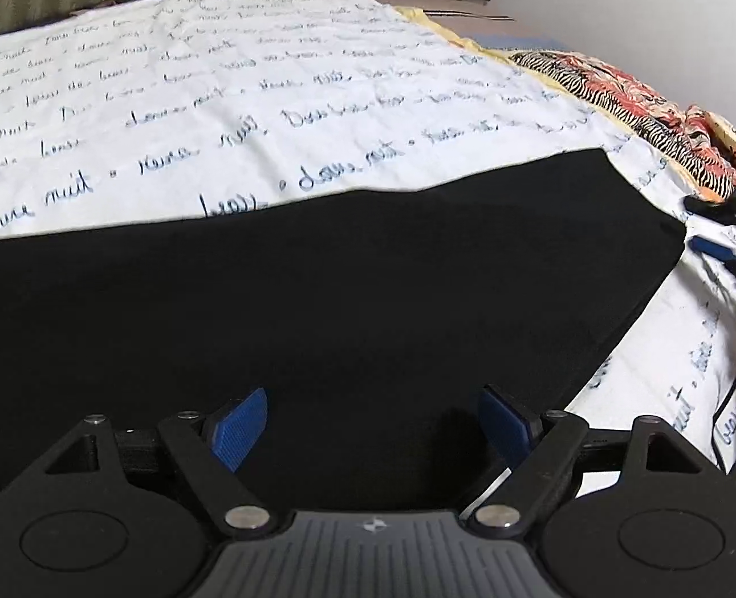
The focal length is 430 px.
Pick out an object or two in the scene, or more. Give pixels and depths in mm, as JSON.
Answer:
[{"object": "zebra-and-floral cover", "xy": [657, 109], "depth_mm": 750}]

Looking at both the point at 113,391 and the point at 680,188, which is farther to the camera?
the point at 680,188

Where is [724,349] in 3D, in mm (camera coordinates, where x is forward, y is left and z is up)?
(235, -268, -40)

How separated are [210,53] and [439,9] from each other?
950mm

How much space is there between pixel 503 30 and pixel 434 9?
206mm

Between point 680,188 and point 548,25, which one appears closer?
point 680,188

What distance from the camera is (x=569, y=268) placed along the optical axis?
242 mm

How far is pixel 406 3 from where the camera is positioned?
103.5 centimetres

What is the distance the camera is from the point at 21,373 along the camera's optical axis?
4.68 inches

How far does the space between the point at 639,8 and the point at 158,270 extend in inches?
75.09

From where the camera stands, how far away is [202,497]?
6.4 cm

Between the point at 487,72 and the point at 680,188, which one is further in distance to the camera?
the point at 487,72

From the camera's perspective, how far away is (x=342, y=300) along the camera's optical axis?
0.187 metres

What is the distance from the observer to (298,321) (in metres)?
0.174

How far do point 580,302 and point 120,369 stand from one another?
0.760 feet

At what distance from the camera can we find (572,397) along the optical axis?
182mm

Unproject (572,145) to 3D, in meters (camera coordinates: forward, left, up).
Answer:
(0.409, -0.226, 0.169)

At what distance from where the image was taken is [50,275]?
15.5cm
